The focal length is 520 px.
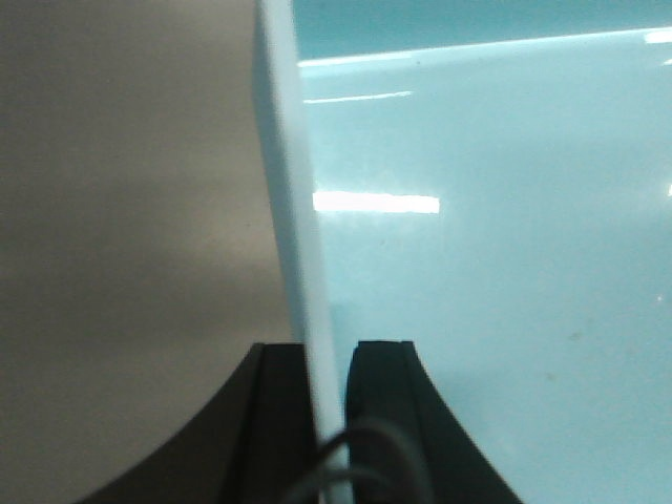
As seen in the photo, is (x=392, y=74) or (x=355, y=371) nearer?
(x=355, y=371)

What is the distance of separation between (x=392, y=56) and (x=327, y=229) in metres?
0.066

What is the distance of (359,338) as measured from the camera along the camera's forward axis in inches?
6.74

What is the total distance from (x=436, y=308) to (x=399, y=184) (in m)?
0.044

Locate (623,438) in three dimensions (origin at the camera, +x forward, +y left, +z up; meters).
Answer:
(0.174, -0.100, -0.070)

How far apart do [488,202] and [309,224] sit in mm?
87

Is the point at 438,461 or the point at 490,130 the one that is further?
the point at 490,130

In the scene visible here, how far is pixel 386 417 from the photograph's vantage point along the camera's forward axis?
82 mm

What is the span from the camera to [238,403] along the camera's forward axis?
8.6cm

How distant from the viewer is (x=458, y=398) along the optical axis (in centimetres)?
16.6

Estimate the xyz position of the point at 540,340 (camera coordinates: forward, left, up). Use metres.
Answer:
(0.175, -0.073, -0.038)

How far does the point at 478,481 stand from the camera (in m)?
0.068

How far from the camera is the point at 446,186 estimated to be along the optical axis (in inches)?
7.17

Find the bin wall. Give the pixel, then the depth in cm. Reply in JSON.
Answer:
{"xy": [299, 210], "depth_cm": 10.0}

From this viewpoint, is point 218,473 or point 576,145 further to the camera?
point 576,145

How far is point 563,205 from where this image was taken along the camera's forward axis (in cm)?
18.7

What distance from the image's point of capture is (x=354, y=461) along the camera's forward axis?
3.03 inches
